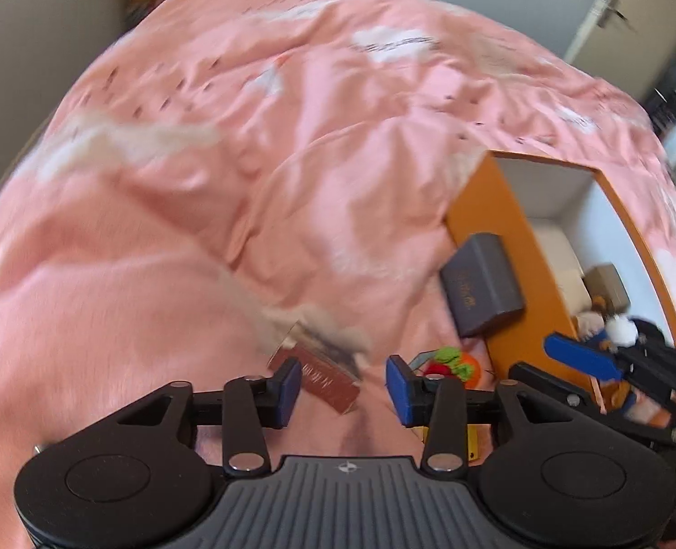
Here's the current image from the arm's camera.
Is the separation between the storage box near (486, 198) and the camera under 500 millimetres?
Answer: Yes
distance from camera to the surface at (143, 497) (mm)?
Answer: 43 millimetres
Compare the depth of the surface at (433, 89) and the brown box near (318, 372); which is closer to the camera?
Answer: The brown box near (318, 372)
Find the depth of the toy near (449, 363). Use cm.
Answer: 26.2 centimetres
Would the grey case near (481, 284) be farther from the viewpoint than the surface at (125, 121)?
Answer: No
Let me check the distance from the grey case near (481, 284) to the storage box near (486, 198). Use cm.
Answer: 8.7 centimetres
